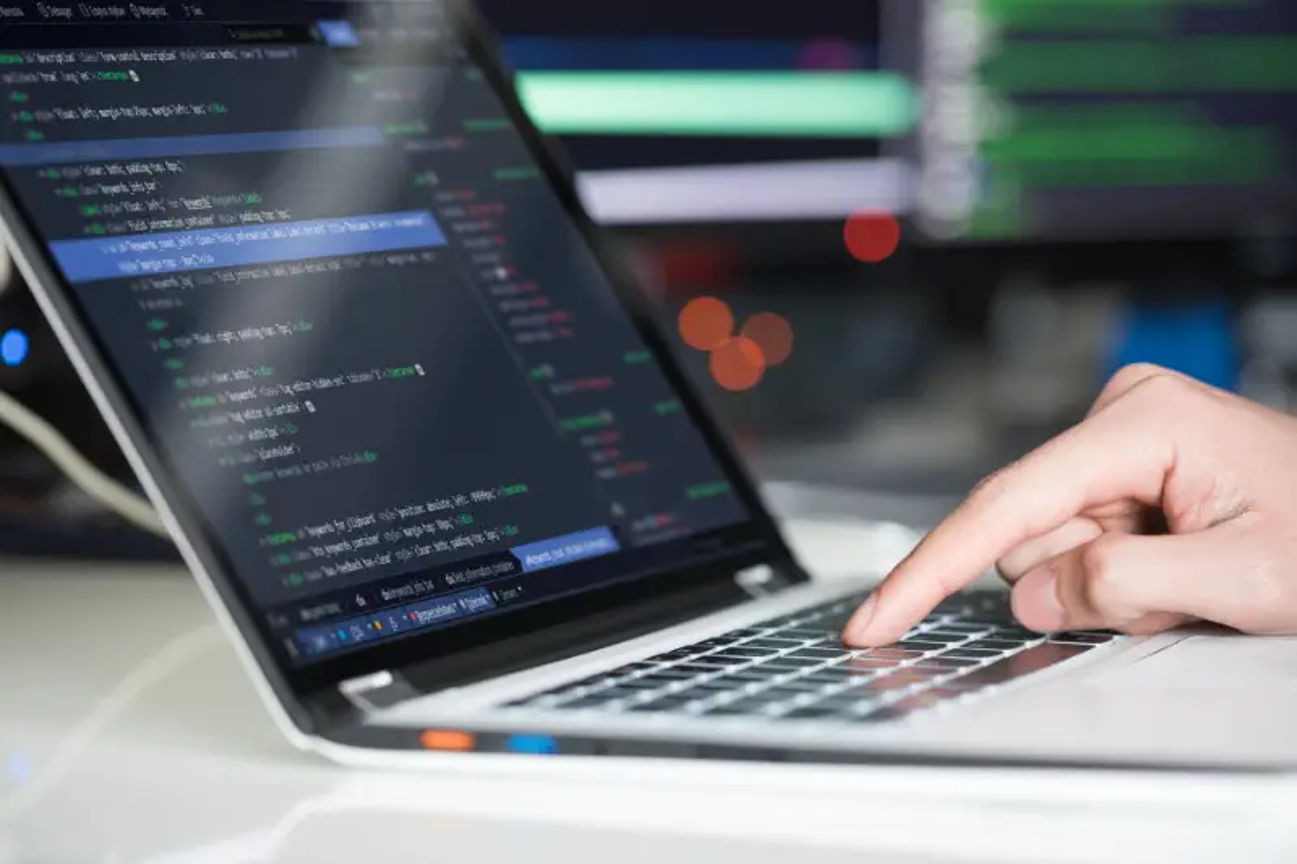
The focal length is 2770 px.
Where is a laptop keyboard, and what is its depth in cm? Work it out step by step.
Location: (832, 670)
Edges: (516, 704), (1114, 636)
Size in the image = √((1114 − 516)² + (704 − 636)²) = 602 px
Real size ≈ 14.5 cm
Distance = focal length × real size ÷ size in the image = 2770 × 14.5 ÷ 602 = 66.7 cm
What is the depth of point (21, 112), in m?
0.67
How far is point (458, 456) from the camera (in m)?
0.71
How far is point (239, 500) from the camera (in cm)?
65.3
